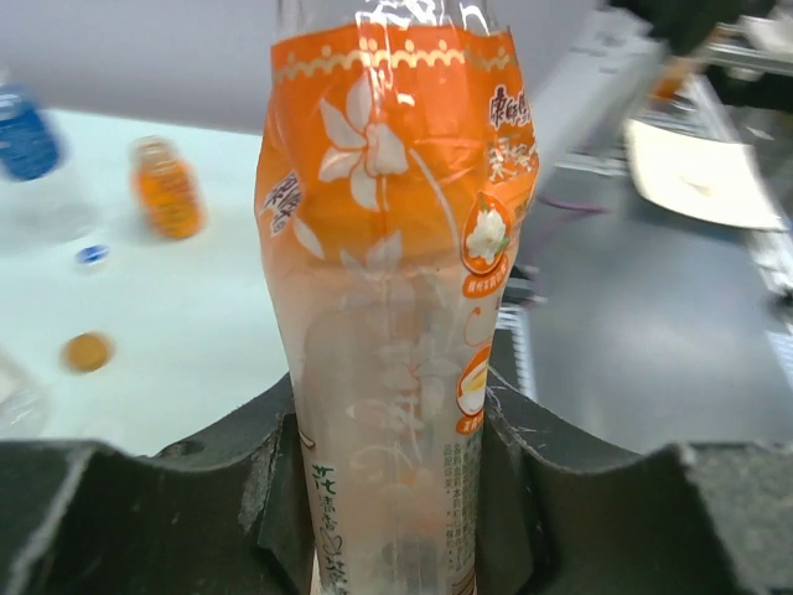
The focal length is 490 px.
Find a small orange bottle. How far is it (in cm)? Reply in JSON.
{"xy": [166, 187], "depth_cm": 52.2}
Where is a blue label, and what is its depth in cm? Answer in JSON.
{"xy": [25, 134], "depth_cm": 45.5}
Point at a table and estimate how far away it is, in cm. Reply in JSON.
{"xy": [186, 322], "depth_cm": 52.2}
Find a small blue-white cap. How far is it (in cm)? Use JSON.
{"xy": [91, 255], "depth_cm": 53.8}
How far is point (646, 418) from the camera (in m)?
0.53
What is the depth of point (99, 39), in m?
0.67
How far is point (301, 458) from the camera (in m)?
0.10
